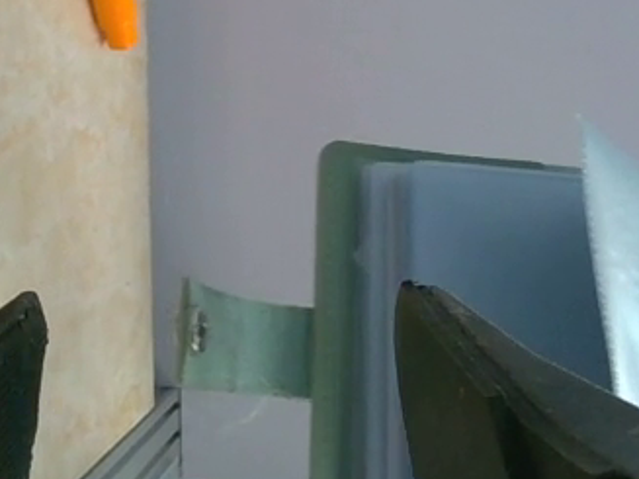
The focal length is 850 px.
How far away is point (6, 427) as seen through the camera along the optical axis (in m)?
0.12

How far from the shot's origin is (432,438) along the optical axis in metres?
0.13

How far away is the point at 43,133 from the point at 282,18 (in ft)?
1.03

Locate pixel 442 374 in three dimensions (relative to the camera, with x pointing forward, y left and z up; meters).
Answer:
(0.126, -0.017, -0.019)

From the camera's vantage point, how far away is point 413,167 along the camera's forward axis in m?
0.19

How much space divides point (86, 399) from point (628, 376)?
52.1 cm

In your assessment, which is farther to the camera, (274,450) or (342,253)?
(274,450)

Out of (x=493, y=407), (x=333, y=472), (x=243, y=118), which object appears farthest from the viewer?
(x=243, y=118)

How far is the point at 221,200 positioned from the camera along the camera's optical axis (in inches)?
32.27

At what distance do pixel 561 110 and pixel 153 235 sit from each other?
1.268 feet

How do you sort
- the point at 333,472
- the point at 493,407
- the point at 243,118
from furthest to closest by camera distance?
the point at 243,118
the point at 333,472
the point at 493,407

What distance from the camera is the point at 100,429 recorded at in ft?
2.18

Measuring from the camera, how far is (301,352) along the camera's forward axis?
0.18m

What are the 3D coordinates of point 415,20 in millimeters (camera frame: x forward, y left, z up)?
(771, -85, 199)

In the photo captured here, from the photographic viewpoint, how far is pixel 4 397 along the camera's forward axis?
113 mm

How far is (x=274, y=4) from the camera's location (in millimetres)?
788

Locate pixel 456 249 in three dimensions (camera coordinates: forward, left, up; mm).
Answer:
(185, -29, -2)

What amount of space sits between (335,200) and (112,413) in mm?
554

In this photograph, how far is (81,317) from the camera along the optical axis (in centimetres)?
62.2

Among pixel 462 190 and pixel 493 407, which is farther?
pixel 462 190

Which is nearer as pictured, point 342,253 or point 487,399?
point 487,399

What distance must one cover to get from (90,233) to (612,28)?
18.78 inches
